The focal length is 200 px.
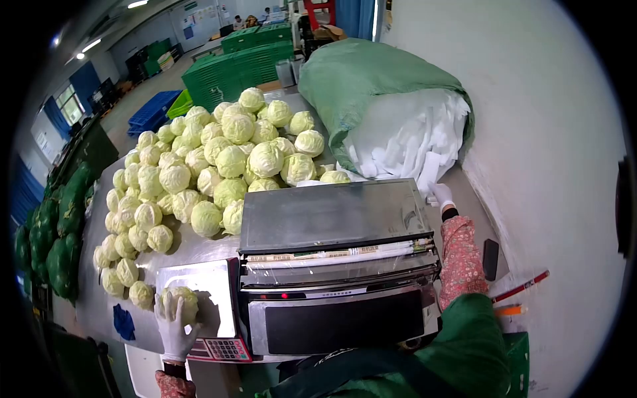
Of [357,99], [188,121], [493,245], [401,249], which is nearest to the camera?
[401,249]

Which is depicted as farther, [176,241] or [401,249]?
[176,241]

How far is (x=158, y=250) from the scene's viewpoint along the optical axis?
563 millimetres

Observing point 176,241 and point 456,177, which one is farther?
point 456,177

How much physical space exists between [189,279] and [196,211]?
22.1cm

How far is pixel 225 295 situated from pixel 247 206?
249 mm

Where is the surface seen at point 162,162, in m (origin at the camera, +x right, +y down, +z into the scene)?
(-0.626, -0.177, 0.603)

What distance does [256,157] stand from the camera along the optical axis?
0.595 meters

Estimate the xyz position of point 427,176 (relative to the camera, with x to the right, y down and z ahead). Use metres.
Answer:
(0.370, -0.108, 0.637)

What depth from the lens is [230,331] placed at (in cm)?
41.1

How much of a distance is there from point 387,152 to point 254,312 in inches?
23.93

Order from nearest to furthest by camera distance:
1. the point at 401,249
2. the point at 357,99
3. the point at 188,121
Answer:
the point at 401,249 < the point at 357,99 < the point at 188,121

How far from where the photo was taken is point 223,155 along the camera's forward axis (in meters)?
0.597

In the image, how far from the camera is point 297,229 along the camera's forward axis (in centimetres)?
48.1

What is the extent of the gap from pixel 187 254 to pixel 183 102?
2.342 metres

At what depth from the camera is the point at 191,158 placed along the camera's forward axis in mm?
638

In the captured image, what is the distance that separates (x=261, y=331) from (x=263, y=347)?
4.5cm

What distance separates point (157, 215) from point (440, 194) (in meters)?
0.970

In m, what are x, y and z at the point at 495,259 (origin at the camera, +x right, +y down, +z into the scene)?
(0.654, 0.195, 0.538)

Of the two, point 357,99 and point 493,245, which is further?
point 493,245

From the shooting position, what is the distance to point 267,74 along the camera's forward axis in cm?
163.6

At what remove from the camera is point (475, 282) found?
10.92 inches

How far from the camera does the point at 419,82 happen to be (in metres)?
0.468
